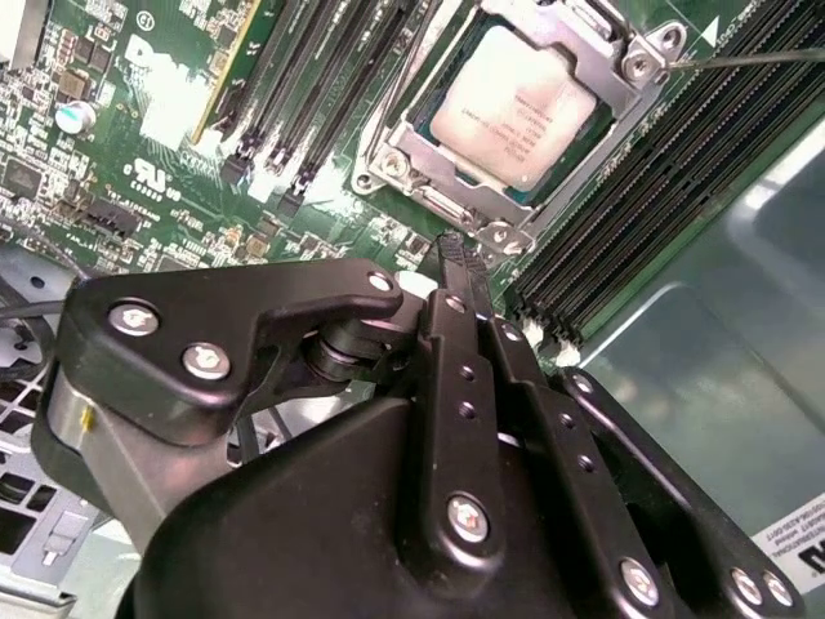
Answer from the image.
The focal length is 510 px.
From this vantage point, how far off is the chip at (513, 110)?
0.164 m

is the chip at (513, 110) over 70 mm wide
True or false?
false

